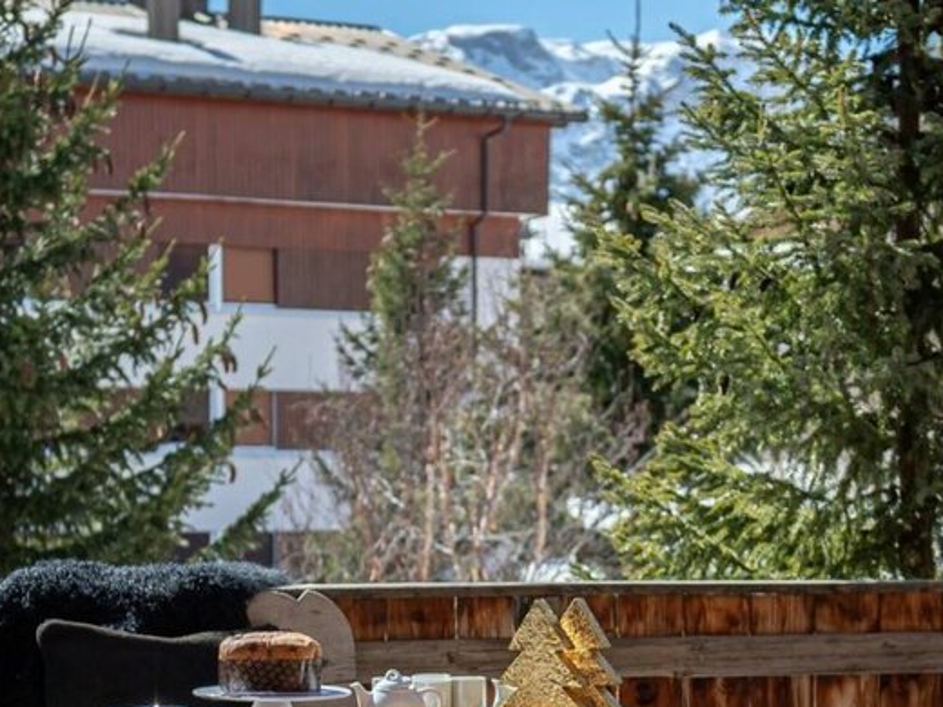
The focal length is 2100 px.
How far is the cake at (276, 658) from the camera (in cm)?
430.9
